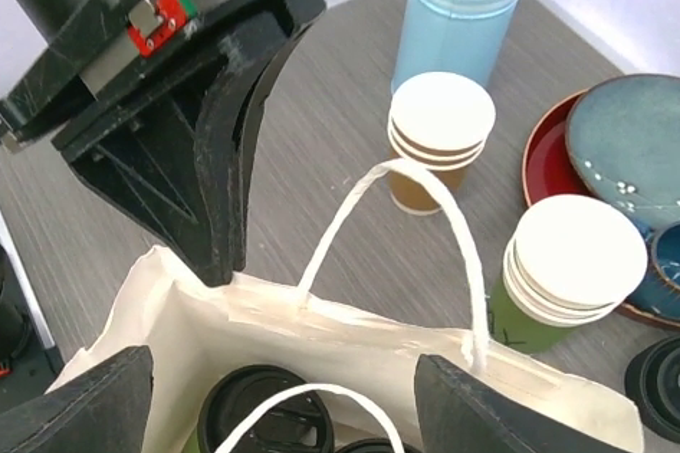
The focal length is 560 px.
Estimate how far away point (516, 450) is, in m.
0.084
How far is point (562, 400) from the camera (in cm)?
22.4
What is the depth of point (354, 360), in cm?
30.8
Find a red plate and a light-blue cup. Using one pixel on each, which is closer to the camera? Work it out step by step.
Red plate: pixel (549, 176), depth: about 58.2 cm
Light-blue cup: pixel (453, 32), depth: about 51.8 cm
Comparison: 51.8 < 58.2
Answer: light-blue cup
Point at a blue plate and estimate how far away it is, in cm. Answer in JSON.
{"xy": [657, 144], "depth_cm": 59.0}
